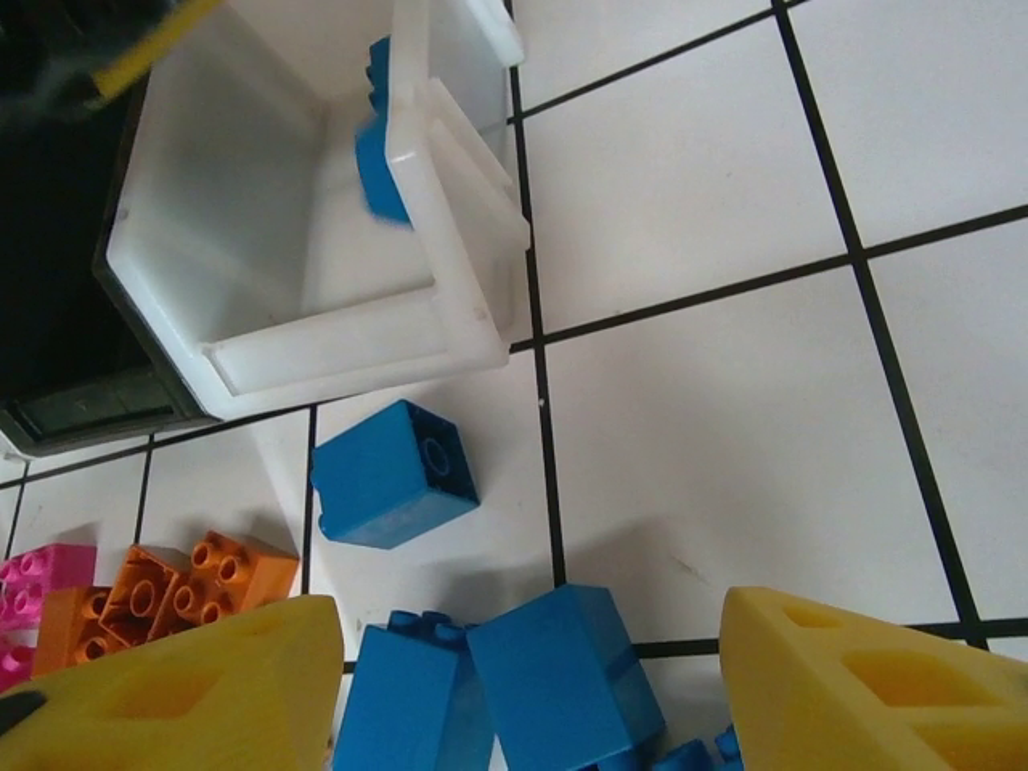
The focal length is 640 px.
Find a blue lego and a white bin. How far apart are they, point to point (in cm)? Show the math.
Blue lego: at (391, 477), depth ≈ 18.9 cm
White bin: at (283, 297), depth ≈ 26.4 cm
Gap in the image plane ≈ 8.8 cm
Depth gap = 26.4 - 18.9 = 7.5 cm
Straight-line distance = √(gap in the image plane² + depth gap²) = √(8.8² + 7.5²) = 11.6 cm
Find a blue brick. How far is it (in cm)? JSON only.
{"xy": [415, 715], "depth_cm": 16.3}
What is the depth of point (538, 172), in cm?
24.1
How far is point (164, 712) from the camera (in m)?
0.070
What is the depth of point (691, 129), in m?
0.217
